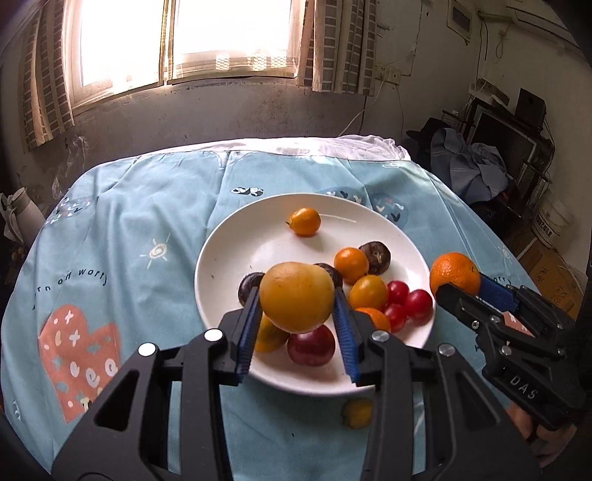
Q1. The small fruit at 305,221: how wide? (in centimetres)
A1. Approx. 3.7cm.

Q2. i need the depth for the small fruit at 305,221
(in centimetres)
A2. Approx. 27.7cm.

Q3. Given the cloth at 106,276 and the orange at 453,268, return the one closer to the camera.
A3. The orange.

